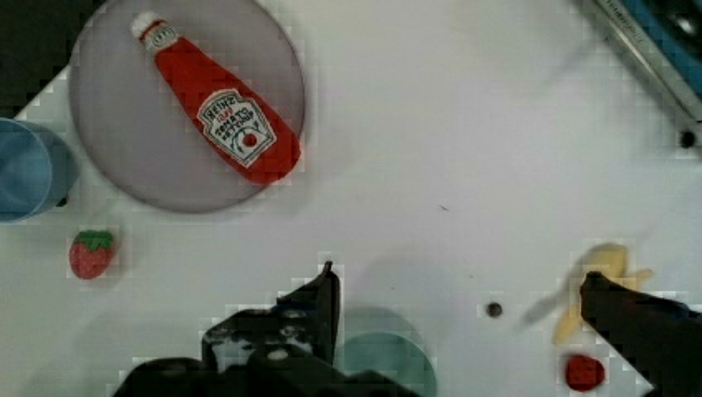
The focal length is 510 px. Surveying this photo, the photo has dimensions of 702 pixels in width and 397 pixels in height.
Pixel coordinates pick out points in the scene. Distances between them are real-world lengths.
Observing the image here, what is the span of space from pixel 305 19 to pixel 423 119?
0.564ft

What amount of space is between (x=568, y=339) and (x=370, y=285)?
21.8cm

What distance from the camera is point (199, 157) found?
0.547 metres

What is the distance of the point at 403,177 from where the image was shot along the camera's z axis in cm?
55.9

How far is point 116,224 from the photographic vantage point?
1.794ft

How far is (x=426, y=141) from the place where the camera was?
0.563 m

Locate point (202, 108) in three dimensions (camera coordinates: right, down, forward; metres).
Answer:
(-0.149, -0.081, 0.490)

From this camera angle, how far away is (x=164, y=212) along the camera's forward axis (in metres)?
0.550

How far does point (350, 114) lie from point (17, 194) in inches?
13.81

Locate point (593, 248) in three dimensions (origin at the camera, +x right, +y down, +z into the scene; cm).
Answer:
(25.3, 6.0, 55.3)

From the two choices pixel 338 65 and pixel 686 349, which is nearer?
pixel 686 349

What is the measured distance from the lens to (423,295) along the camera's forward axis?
548mm

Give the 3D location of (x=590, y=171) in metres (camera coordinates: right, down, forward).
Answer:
(0.254, -0.024, 0.562)

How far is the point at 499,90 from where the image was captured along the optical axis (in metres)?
0.567

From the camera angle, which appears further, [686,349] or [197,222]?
[197,222]

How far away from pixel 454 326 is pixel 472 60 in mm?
292

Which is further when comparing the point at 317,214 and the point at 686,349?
the point at 317,214

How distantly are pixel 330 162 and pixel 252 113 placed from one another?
108 mm

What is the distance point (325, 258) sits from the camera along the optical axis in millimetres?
551

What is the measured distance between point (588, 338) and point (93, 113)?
569 mm

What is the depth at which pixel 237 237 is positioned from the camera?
21.74 inches
